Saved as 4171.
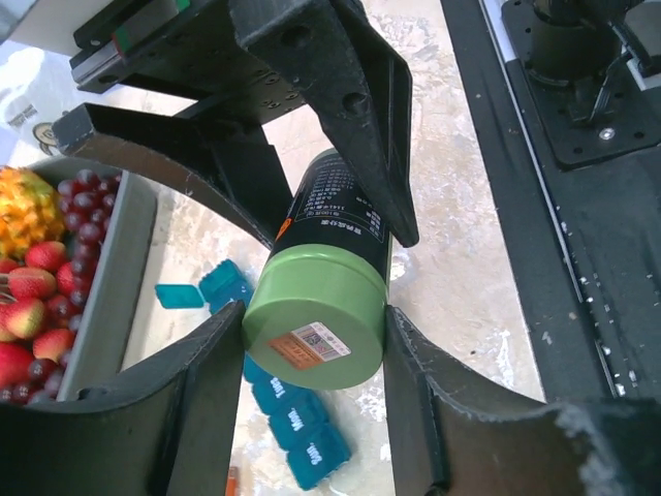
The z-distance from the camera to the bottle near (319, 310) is 12.3 centimetres.
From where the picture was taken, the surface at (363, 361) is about 13.6 centimetres away.
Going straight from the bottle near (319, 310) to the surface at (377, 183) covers 5.6 centimetres.
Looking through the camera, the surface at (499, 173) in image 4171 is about 33.4 centimetres away.
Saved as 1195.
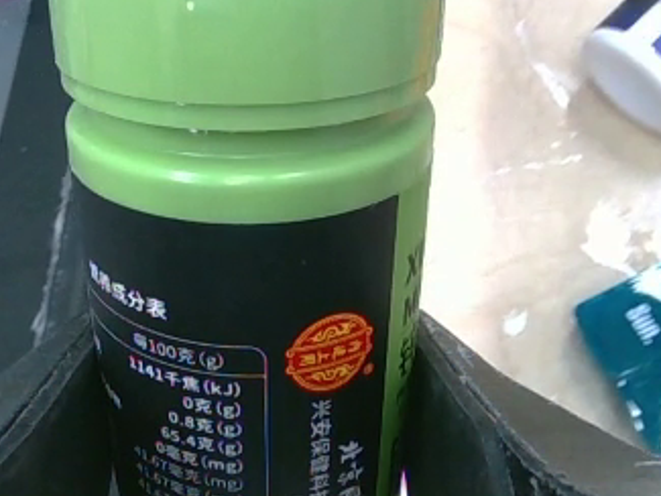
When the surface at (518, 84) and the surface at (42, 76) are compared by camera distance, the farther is the surface at (42, 76).
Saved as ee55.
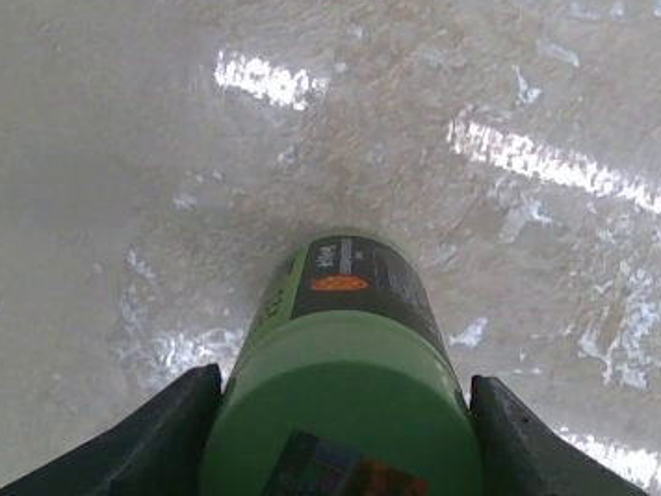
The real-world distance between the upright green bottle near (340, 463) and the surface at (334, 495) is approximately 0.6 centimetres.
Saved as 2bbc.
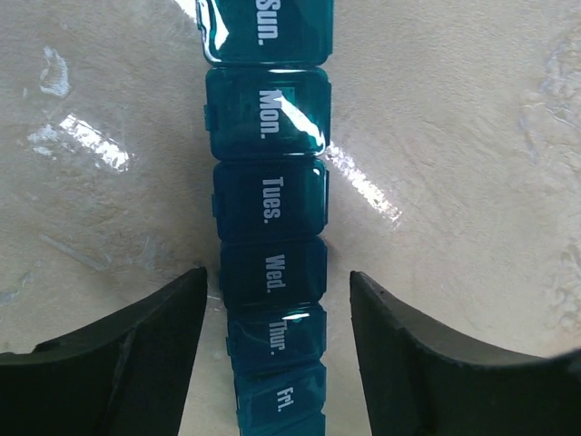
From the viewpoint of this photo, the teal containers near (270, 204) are 12.2 centimetres away.
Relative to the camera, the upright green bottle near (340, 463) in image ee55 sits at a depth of 12.1 centimetres.
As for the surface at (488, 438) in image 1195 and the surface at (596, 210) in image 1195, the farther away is the surface at (596, 210) in image 1195.
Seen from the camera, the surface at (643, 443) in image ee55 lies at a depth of 23.1 centimetres.
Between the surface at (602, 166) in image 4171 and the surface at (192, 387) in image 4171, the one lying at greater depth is the surface at (602, 166) in image 4171.
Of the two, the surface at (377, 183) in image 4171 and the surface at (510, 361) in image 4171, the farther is the surface at (510, 361) in image 4171.
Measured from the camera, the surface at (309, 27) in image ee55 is 21.3 centimetres away.
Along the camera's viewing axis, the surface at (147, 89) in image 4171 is 14.5 centimetres out.
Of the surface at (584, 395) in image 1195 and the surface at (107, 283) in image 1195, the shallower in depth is the surface at (107, 283) in image 1195.
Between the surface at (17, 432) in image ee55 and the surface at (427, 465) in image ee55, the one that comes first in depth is the surface at (427, 465) in image ee55.
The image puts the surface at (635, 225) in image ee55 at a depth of 21.9 centimetres.
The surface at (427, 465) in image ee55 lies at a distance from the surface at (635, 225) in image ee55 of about 13.3 centimetres.
